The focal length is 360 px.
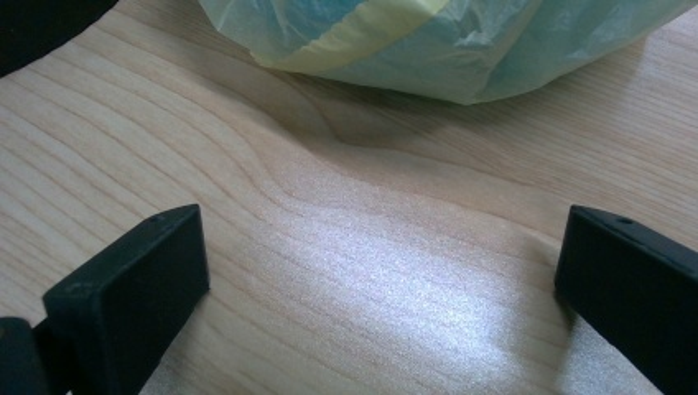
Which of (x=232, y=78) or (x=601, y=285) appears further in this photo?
(x=232, y=78)

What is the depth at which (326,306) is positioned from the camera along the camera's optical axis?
0.094 m

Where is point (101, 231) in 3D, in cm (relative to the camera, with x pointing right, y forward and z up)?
(-7.2, 10.3, -1.0)

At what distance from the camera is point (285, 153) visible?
0.376 ft

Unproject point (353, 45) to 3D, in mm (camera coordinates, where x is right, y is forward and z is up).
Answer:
(1, 93, 39)

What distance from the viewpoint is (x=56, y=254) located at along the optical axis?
100 mm

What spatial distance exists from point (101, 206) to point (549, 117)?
14.6 centimetres

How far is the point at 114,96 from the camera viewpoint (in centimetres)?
12.6

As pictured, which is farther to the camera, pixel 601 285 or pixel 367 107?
pixel 367 107

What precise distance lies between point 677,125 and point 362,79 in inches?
4.20

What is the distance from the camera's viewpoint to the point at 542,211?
0.347 ft

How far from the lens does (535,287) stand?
96 mm

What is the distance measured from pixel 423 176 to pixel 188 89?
88 mm

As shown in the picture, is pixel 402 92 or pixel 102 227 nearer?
pixel 102 227

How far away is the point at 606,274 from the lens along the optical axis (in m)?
0.070

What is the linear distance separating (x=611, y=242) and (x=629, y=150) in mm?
66

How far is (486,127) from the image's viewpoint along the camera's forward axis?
119 mm
